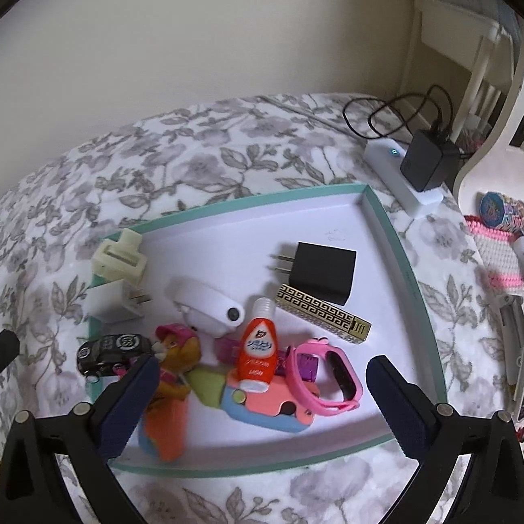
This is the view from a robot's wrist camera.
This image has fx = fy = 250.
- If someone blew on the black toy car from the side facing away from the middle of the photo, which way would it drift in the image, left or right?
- Right.
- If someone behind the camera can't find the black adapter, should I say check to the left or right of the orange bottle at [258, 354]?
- Right.
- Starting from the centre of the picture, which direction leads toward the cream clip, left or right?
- Left.
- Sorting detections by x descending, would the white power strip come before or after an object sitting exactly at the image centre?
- Before.
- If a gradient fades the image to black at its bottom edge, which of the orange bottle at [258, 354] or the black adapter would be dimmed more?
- The orange bottle.
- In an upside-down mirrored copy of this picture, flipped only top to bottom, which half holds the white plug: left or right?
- Left.
